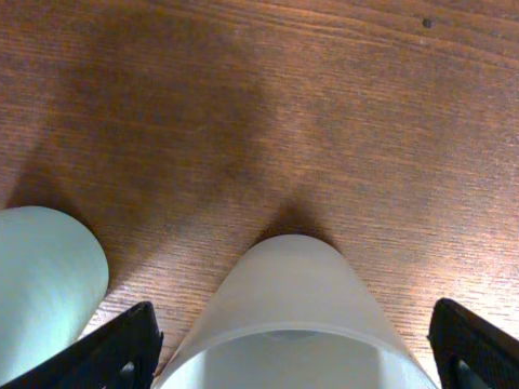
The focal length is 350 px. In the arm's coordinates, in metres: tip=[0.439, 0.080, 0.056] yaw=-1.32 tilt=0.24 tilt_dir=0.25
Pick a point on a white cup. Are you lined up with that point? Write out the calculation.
White cup: at (287, 322)
Spot straight below the gripper: (295, 261)
Error right in the image: about -0.002 m
Error up in the image: about 0.010 m (measured in the arm's xy plane; from this camera angle, the point appears below the landing spot)
Image right, in the arm's axes = (cos(yaw), sin(yaw)) = (cos(-1.32), sin(-1.32)) = (0.248, -0.969)
Image up, in the arm's axes = (-sin(yaw), cos(yaw)) = (0.969, 0.248)
Move = error right * image right + error up * image up = -0.002 * (0.248, -0.969) + 0.010 * (0.969, 0.248) = (0.009, 0.004) m
New position = tip + move = (0.439, 0.080) + (0.009, 0.004) = (0.448, 0.084) m
Length of the move = sqrt(0.009^2 + 0.004^2) = 0.010 m
Lined up (within 0.02 m)? 0.010 < 0.02, so yes
